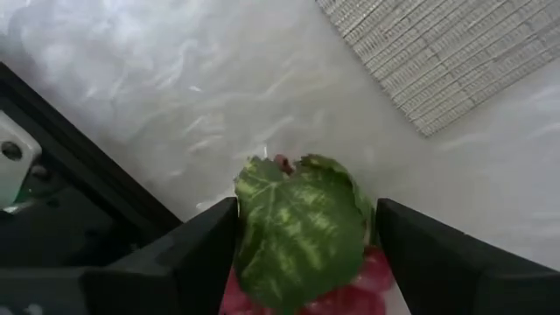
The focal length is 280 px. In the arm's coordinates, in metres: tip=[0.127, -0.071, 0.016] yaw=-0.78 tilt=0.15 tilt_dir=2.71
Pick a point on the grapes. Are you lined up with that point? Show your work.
Grapes: pixel (301, 232)
Where the gripper would land: (308, 209)
Offset right in the image ≈ -0.001 m
Offset up in the image ≈ 0.000 m
Image right, in the arm's axes = (cos(yaw), sin(yaw)) = (cos(-0.78), sin(-0.78)) = (0.711, -0.703)
Image up, in the arm's axes = (-sin(yaw), cos(yaw)) = (0.703, 0.711)
Move = offset right × image right + offset up × image up = -0.001 × (0.711, -0.703) + 0.000 × (0.703, 0.711) = (-0.001, 0.001) m
Target = tip + move = (0.127, -0.071) + (-0.001, 0.001) = (0.126, -0.070) m
Distance to move = √((-0.001)² + 0.001²) = 0.001 m
Lined up (within 0.02 m)? 0.001 < 0.02, so yes
